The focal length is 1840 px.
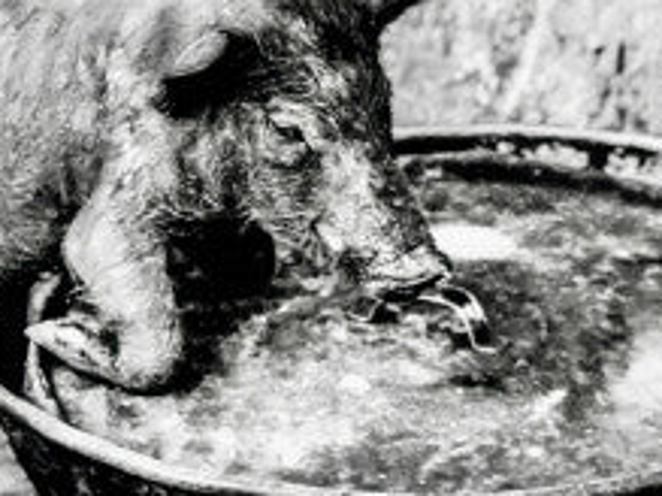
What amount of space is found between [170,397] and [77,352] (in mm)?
135

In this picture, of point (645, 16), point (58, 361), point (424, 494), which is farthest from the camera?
point (645, 16)

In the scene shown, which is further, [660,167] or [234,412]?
[660,167]

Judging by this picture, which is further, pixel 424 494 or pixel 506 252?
pixel 506 252

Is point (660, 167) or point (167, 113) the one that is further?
point (660, 167)

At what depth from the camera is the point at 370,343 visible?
246 cm

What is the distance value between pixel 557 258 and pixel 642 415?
40 centimetres

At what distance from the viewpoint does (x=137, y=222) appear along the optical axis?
233cm

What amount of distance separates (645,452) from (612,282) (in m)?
0.40

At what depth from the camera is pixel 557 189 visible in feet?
9.60

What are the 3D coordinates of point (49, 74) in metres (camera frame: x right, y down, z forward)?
(-0.37, -0.23, 2.44)

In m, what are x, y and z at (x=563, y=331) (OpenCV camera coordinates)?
(0.31, 0.11, 2.49)

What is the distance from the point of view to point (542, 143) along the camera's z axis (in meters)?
3.02

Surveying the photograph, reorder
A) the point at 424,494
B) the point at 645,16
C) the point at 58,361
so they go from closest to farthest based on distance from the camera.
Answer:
the point at 424,494
the point at 58,361
the point at 645,16

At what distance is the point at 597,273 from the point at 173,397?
66 cm

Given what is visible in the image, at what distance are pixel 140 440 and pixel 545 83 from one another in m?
1.60

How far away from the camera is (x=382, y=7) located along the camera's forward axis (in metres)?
2.48

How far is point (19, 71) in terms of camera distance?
8.12ft

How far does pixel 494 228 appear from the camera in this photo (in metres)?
2.79

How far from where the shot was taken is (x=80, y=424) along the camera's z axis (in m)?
2.38

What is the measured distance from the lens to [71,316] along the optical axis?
246 cm

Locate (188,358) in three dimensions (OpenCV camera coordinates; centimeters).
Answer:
(-19, 15, 245)

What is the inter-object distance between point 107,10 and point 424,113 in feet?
5.02
